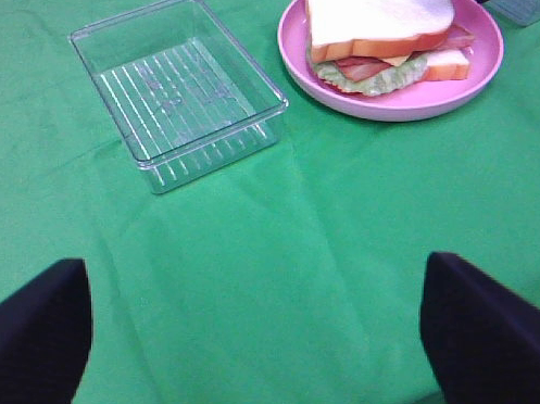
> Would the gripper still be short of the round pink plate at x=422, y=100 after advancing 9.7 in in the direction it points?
yes
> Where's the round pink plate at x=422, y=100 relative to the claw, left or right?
Right, no doubt.
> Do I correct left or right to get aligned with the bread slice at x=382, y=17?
Right for the bread slice at x=382, y=17.
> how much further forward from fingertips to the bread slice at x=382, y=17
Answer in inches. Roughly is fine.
Around 16 in forward.
